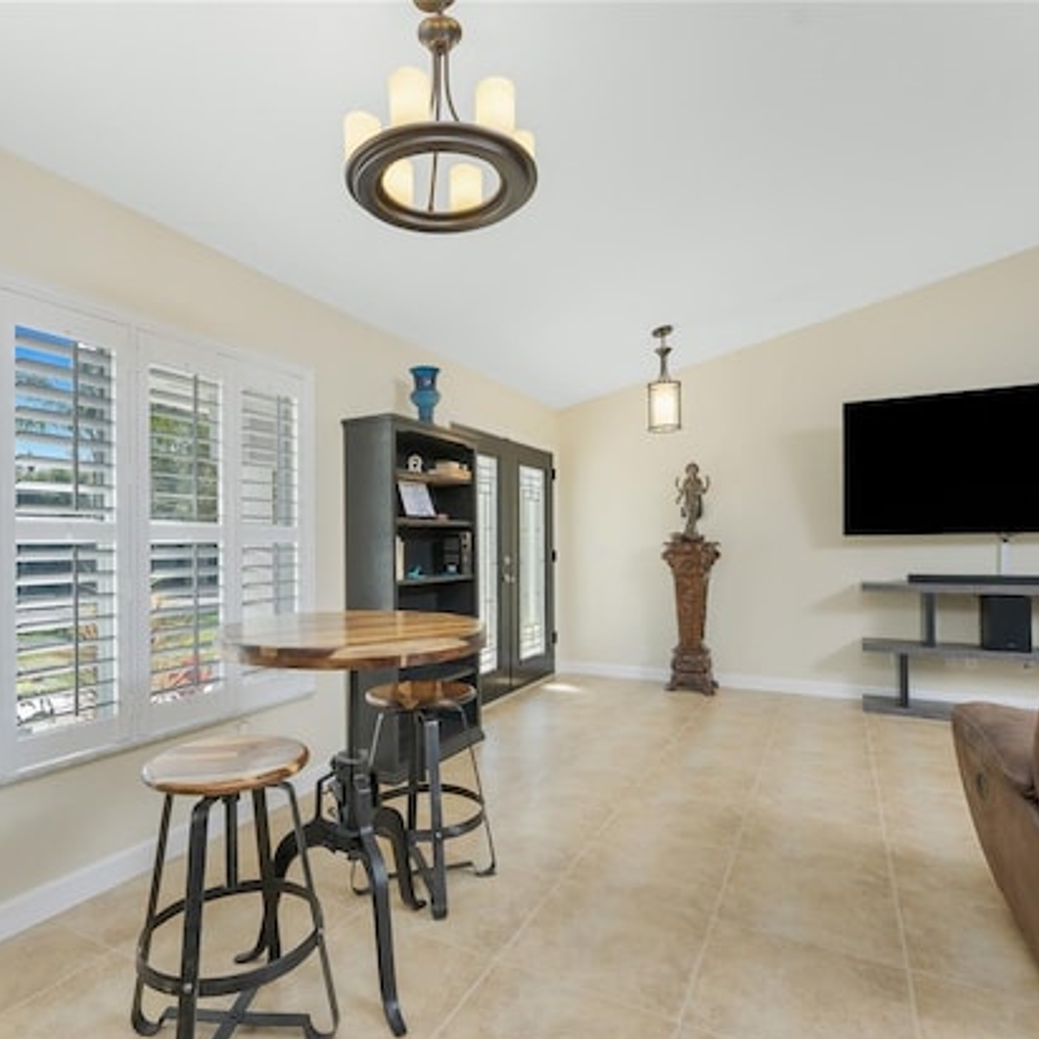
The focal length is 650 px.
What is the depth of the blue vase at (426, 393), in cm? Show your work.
Edge pixels: (425, 364), (425, 423)
Real size ~ 32.8 cm
Size in pixels = 423 - 364 = 59 px
Depth = focal length * real size / size in pixels = 650 * 32.8 / 59 = 361.4 cm
